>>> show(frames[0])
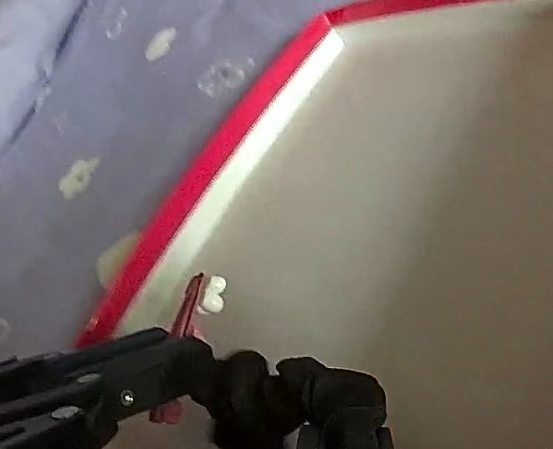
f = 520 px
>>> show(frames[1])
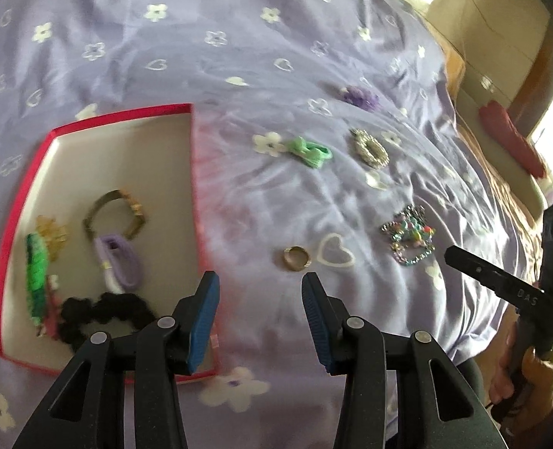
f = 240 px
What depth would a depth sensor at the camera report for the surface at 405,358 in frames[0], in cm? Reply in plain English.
Approximately 15.7 cm.
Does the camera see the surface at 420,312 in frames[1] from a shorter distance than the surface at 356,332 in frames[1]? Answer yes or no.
No.
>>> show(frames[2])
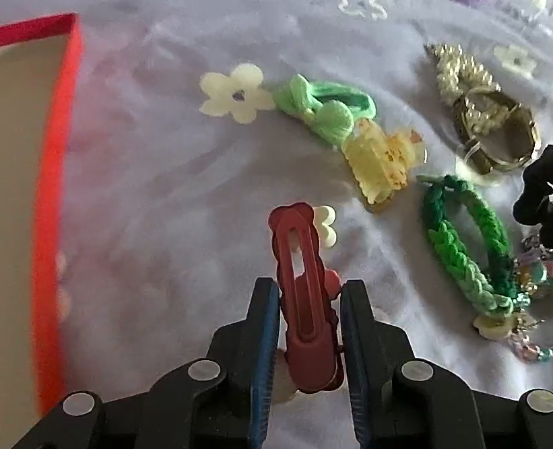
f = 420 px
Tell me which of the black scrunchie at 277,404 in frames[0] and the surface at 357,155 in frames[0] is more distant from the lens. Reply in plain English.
That's the surface at 357,155 in frames[0].
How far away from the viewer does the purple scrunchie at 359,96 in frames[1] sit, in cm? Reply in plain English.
Approximately 39.3 cm.
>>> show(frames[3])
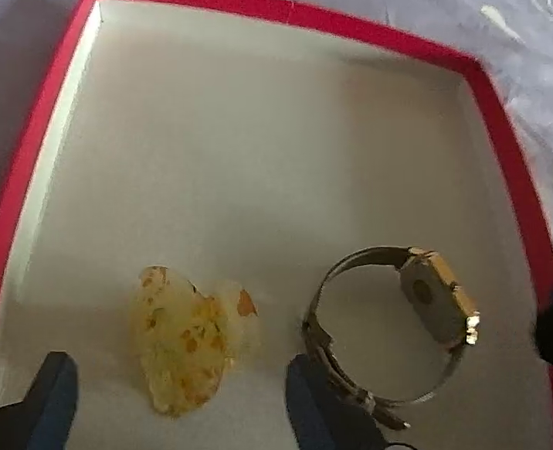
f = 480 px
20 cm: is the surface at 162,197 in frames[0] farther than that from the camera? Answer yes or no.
Yes.
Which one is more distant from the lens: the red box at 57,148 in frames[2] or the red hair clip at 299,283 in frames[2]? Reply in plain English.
The red box is the farther one.
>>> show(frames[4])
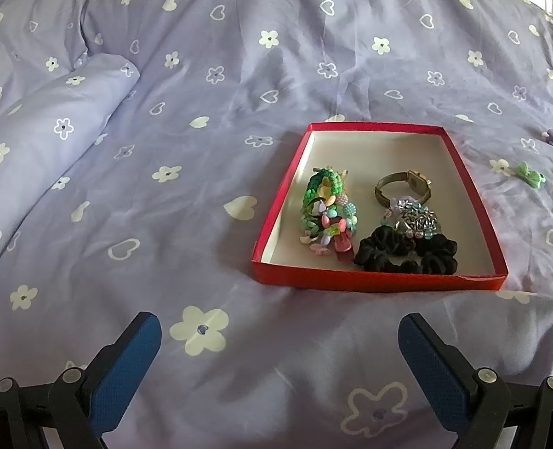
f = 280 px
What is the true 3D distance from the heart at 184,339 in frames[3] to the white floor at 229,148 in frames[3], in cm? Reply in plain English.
9.2 cm or so.
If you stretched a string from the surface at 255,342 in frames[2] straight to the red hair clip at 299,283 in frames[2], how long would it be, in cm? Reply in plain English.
About 3.7 cm apart.
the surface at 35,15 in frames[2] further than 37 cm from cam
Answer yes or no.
No.
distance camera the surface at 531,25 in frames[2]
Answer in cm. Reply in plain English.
I'd say 35.1 cm.
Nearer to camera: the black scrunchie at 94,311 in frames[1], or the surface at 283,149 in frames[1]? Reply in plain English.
That would be the black scrunchie at 94,311 in frames[1].
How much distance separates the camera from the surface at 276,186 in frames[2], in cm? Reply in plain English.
It's roughly 20.0 cm from the lens.
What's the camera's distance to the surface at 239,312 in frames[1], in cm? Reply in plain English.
Roughly 16.7 cm.
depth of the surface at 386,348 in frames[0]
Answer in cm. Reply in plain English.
16.4 cm, roughly.
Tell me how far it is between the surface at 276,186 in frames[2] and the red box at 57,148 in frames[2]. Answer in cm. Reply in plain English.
Somewhere around 10.7 cm.
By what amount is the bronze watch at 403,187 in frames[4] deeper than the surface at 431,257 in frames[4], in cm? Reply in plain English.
My estimate is 10.4 cm.
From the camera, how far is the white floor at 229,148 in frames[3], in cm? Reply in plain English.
It's roughly 19.2 cm from the lens.
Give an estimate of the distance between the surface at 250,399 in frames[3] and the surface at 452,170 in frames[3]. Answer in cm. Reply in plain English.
About 15.0 cm.
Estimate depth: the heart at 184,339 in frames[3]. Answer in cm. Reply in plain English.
Its depth is about 12.5 cm.
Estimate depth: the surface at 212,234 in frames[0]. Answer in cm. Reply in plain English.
Around 27.2 cm.
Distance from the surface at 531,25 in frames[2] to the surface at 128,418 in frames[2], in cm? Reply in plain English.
I'd say 48.3 cm.
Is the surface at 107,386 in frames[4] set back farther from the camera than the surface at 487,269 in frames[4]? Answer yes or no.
No.
